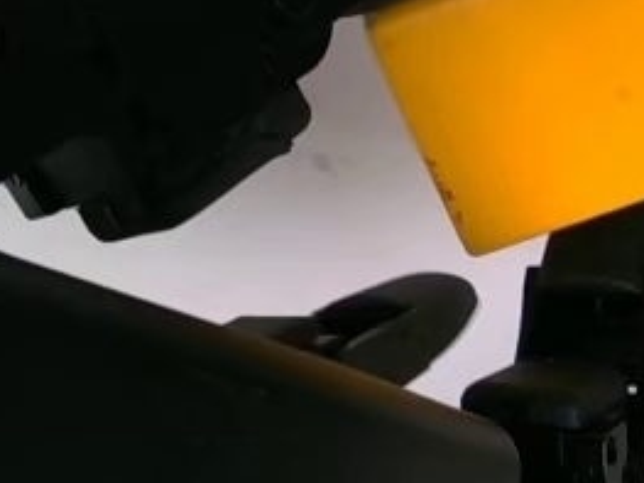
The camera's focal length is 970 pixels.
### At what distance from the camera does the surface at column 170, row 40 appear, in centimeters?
It's roughly 8.5 centimeters from the lens.

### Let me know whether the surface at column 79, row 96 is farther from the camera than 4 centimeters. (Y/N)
Y

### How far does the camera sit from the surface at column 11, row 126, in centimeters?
Estimated at 7.9 centimeters.

